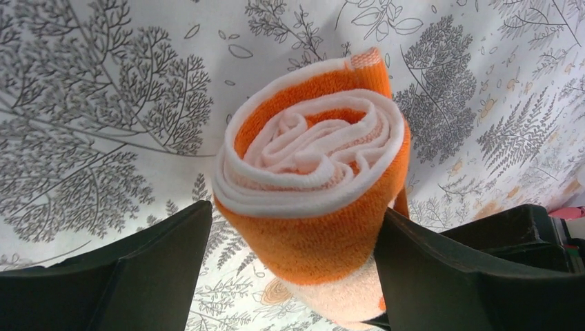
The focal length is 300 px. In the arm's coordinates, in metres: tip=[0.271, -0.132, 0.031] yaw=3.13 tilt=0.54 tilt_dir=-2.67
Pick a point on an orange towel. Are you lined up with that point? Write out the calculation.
Orange towel: pixel (310, 177)
Spot straight below the gripper: (265, 175)
Error right in the picture: about -0.004 m
Error up in the picture: about 0.039 m
Picture right, in the arm's axes = (cos(yaw), sin(yaw)) = (cos(3.13), sin(3.13)) = (-1.000, 0.012)
Picture up, in the arm's axes = (-sin(yaw), cos(yaw)) = (-0.012, -1.000)
Move = error right * picture right + error up * picture up = -0.004 * (-1.000, 0.012) + 0.039 * (-0.012, -1.000) = (0.004, -0.039) m
Goal = tip + move = (0.271, -0.132) + (0.004, -0.039) = (0.275, -0.171) m
Distance to move = sqrt(0.004^2 + (-0.039)^2) = 0.039 m
Lined up (within 0.02 m)? 0.039 >= 0.02, so no
